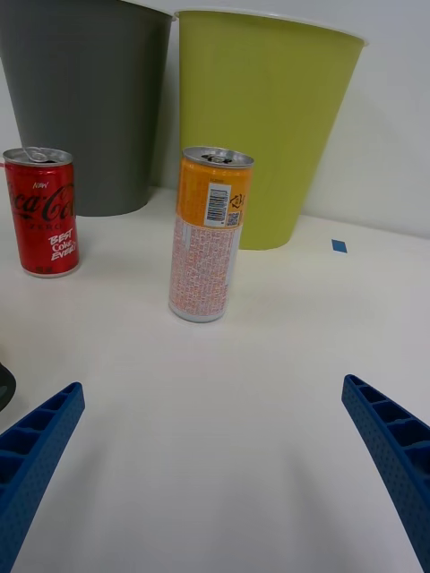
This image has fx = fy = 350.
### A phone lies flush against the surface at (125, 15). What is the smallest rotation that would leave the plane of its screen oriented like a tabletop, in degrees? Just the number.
78

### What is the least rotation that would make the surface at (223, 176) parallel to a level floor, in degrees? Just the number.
88

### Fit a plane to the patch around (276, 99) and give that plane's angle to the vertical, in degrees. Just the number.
8

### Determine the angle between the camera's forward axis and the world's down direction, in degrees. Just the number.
58

